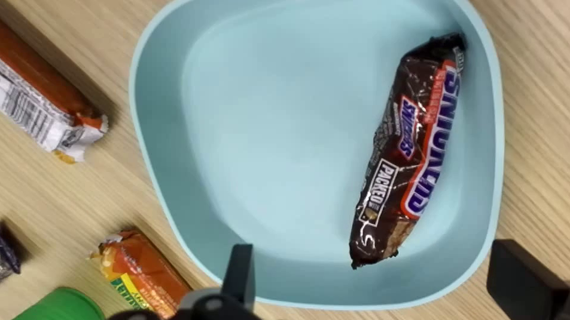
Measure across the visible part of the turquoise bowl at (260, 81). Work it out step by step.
Physical size ≈ 18.6 cm
Edges: (143, 154), (503, 154)
Size in the image = 503 - 143 = 360 px
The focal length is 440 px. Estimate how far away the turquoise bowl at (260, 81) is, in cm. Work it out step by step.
Depth = focal length · physical size / size in the image = 440 · 18.6 / 360 = 22.7 cm
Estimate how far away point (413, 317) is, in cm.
29.5
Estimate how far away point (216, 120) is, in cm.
25.8
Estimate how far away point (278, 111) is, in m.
0.24
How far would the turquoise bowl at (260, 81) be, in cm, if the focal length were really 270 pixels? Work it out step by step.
Depth = focal length · physical size / size in the image = 270 · 18.6 / 360 = 13.9 cm
